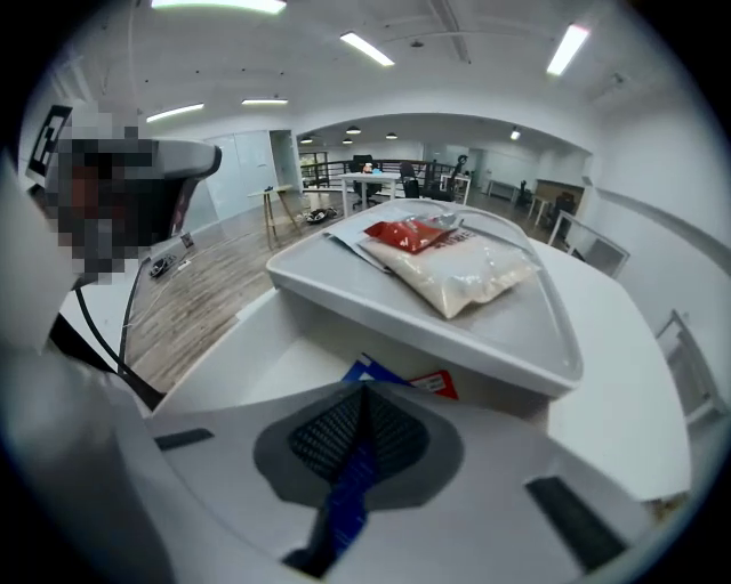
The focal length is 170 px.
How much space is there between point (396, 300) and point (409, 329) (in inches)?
0.80

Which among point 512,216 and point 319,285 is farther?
point 512,216

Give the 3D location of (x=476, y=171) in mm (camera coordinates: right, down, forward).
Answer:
(3851, -4339, 4682)

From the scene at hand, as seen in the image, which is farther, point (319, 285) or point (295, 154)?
point (295, 154)

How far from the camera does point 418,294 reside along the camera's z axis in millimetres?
90

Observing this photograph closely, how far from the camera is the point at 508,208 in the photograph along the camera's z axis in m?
4.048

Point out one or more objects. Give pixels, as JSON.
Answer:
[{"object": "blue packet", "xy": [348, 496]}]

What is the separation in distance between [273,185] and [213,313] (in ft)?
16.297

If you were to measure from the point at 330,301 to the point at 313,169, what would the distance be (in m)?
6.332

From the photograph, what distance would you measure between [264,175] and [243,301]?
16.091 feet

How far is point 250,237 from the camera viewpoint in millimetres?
2444

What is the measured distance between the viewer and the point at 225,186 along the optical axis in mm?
3363

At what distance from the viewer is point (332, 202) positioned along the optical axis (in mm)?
3656

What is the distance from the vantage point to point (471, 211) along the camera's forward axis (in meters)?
0.210

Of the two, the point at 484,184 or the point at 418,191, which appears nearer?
the point at 418,191

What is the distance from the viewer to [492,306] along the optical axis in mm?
79

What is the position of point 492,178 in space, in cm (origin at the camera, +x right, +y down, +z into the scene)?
(432.2, -401.4, 447.6)

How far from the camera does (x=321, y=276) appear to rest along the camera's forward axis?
0.330ft
